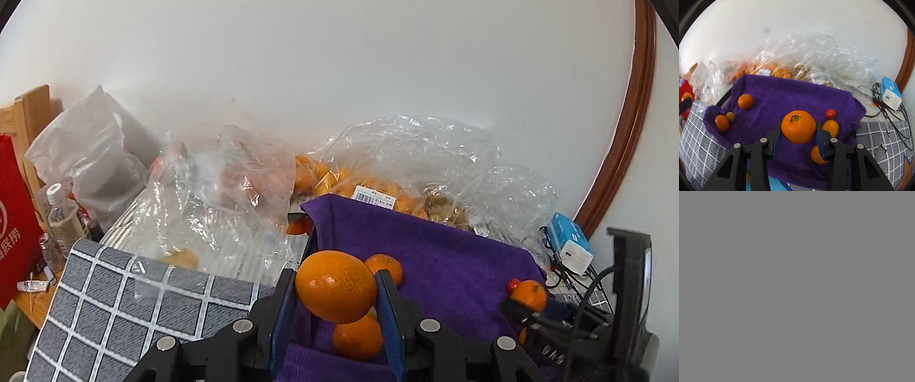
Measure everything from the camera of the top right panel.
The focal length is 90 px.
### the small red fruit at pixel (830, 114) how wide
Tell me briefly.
Something like 0.022 m.

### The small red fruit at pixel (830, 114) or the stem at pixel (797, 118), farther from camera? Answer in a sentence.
That's the small red fruit.

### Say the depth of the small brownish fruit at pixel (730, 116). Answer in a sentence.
The camera is 0.161 m from the small brownish fruit at pixel (730, 116).

